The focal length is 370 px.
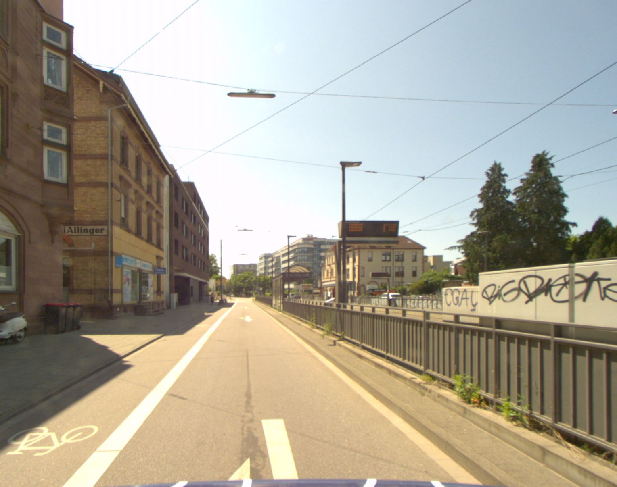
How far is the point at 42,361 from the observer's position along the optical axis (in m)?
7.31

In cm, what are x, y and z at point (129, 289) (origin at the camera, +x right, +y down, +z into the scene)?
(-1113, 278, 2102)

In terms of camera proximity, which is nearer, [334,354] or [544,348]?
[544,348]

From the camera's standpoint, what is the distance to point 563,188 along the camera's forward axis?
4508 cm

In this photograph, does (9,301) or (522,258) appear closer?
(9,301)

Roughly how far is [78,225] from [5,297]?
33.3 ft

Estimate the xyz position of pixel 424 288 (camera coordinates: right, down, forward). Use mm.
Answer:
(19851, 8469, 69801)

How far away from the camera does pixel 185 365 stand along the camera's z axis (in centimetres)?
792

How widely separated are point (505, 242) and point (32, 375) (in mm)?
44866

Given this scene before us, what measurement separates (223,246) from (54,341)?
5618cm

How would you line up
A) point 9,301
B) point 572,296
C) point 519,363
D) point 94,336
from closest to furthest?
point 572,296
point 519,363
point 9,301
point 94,336

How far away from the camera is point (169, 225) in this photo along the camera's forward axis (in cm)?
3495

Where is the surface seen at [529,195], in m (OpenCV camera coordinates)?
(23.27, -4.79, 46.02)

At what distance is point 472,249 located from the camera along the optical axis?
1814 inches

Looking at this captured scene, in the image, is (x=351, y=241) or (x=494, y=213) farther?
(x=494, y=213)

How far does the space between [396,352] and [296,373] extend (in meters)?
2.08

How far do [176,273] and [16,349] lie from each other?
33509 millimetres

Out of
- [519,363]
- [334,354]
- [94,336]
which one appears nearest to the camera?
[519,363]

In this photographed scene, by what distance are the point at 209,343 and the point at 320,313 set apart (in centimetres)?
377

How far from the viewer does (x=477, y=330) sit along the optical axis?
423 centimetres

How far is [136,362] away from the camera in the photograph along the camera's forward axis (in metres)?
8.18

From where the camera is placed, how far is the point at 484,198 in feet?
152

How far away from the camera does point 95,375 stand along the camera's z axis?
6.59 metres
